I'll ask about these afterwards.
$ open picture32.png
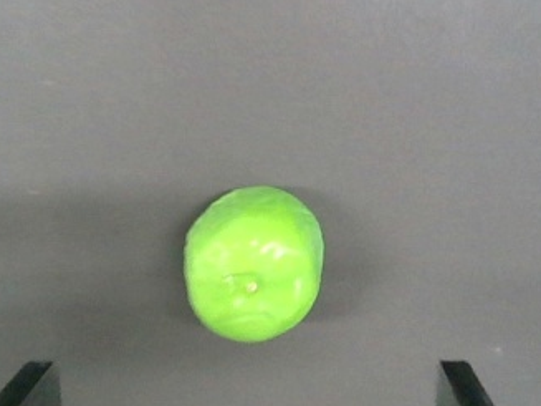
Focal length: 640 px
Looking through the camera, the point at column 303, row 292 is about 31 cm away.
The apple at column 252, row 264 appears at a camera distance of 30 cm.
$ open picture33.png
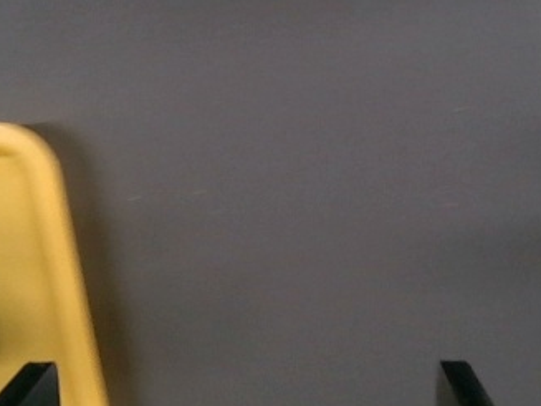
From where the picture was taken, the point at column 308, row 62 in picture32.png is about 35 cm away.
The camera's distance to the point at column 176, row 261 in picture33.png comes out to 43 cm.
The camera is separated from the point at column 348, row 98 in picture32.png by 35 cm.
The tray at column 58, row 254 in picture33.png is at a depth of 40 cm.
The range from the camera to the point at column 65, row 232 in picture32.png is 37 cm.
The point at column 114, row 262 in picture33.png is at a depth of 43 cm.
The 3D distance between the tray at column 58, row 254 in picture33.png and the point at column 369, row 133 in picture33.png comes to 21 cm.
